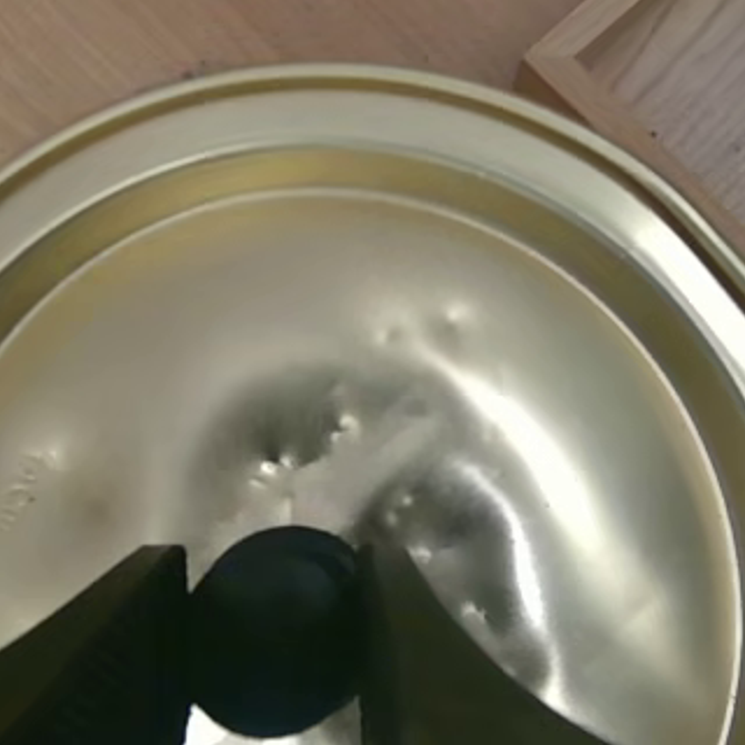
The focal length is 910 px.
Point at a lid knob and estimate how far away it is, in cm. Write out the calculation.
Pixel: (275, 627)
Edge pixels: (275, 529), (275, 736)
Apparent size = 736 - 529 = 207 px
True size ≈ 2.7 cm
Depth = focal length · true size / apparent size = 910 · 2.7 / 207 = 11.9 cm
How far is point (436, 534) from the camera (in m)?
0.14
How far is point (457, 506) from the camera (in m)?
0.14
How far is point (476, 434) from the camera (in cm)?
13.9
